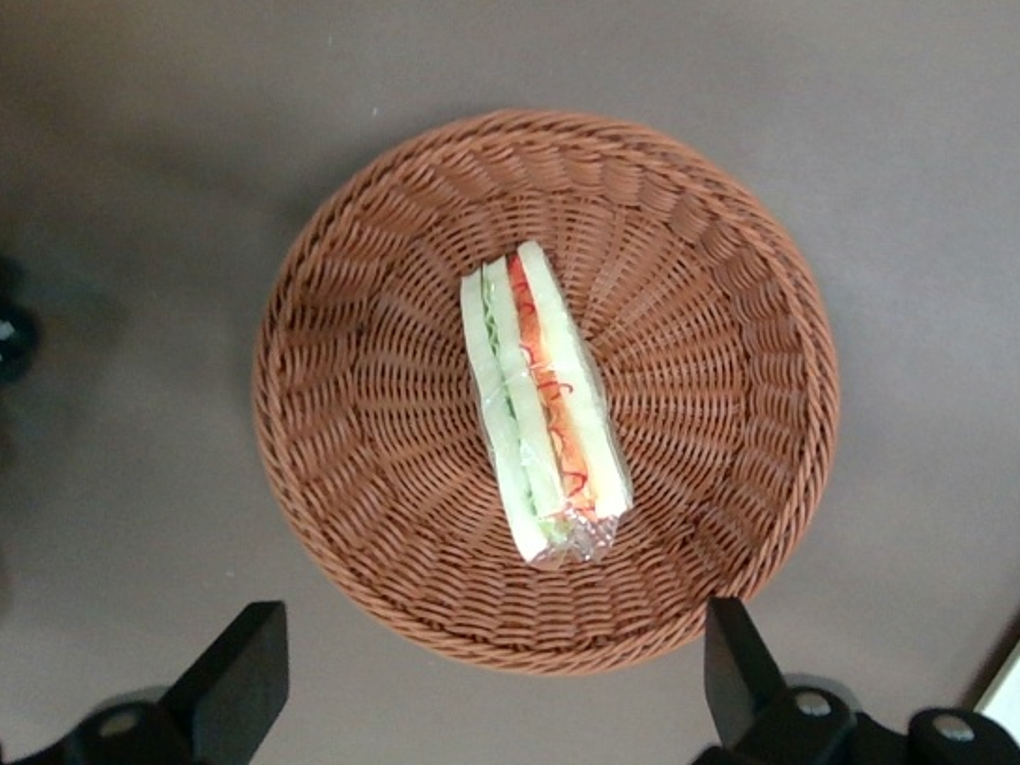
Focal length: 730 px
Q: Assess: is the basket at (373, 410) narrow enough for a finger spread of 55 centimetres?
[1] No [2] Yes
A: [2]
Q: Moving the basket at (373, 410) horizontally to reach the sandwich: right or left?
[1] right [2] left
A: [1]
